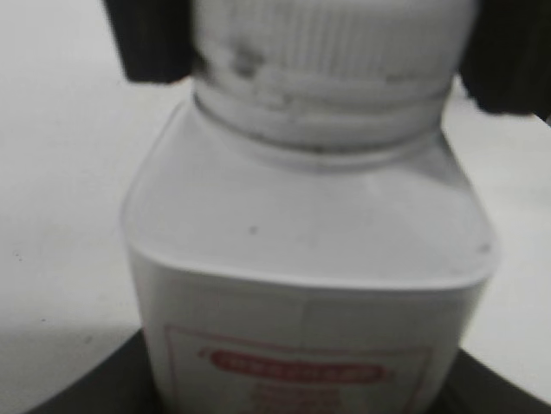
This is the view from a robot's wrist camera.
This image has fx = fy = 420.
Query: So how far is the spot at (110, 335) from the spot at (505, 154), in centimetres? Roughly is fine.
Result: Close to 25 cm.
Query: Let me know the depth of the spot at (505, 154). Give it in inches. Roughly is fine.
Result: Estimated at 11 in.
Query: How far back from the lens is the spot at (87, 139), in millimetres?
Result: Roughly 243 mm.
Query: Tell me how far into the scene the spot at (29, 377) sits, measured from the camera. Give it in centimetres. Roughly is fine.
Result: Roughly 14 cm from the viewpoint.
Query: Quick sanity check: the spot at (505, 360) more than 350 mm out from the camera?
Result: no
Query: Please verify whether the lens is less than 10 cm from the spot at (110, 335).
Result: no
